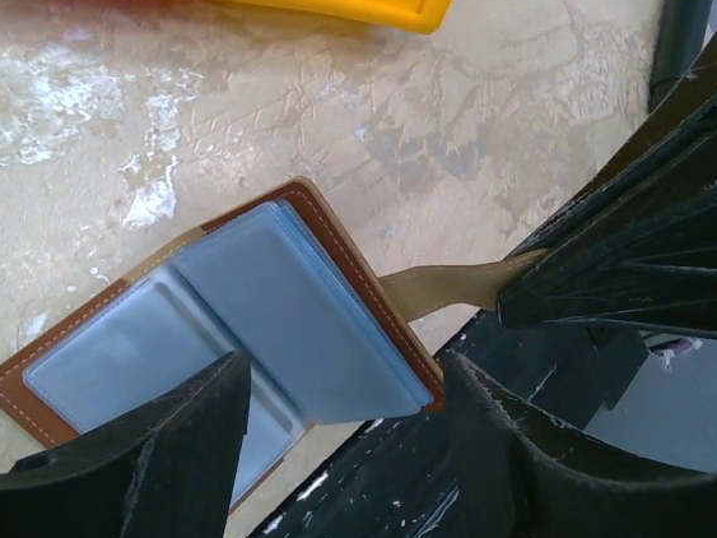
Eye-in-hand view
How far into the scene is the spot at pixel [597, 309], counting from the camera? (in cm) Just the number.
13.6

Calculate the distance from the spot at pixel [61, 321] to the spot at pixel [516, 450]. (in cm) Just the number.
17.2

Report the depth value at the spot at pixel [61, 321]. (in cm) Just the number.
18.4

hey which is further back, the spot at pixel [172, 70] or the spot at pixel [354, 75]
spot at pixel [354, 75]

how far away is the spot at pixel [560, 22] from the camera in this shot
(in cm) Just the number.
36.0

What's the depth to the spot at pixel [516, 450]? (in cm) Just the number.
7.7

